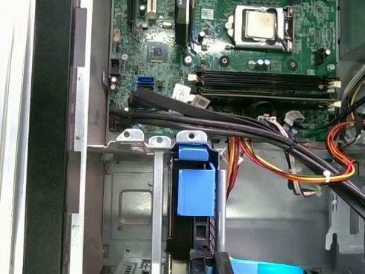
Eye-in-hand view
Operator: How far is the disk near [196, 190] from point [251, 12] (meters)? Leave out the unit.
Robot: 0.231
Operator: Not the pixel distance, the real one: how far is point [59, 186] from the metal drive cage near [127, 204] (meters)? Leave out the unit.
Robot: 0.174
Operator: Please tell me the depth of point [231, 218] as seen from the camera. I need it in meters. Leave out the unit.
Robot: 0.316
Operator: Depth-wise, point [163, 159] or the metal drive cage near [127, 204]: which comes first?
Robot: point [163, 159]
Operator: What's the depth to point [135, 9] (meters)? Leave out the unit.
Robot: 0.315
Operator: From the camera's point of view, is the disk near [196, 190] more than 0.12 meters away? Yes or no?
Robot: yes
